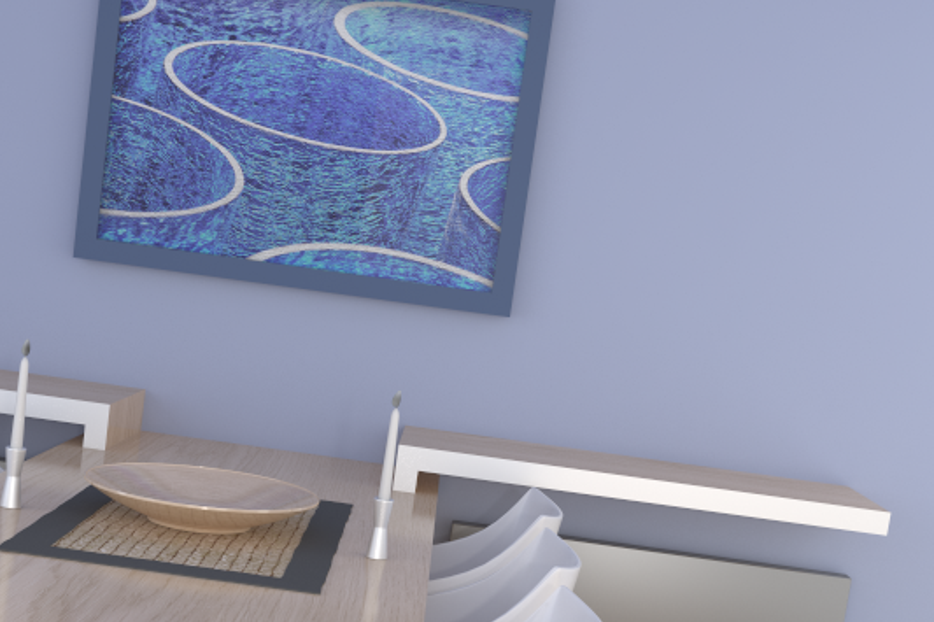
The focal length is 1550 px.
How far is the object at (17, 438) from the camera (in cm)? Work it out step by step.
Opposite edges: (24, 344), (12, 510)
Physical span ~ 33.9 cm
Apparent span = sqrt((24 - 12)**2 + (510 - 344)**2) = 166 px
Distance = focal length * physical span / apparent span = 1550 * 33.9 / 166 = 316.5 cm
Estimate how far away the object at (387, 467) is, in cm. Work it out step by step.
Opposite edges: (395, 394), (377, 560)
Physical span ~ 34.1 cm
Apparent span = sqrt((395 - 377)**2 + (560 - 394)**2) = 167 px
Distance = focal length * physical span / apparent span = 1550 * 34.1 / 167 = 316.5 cm
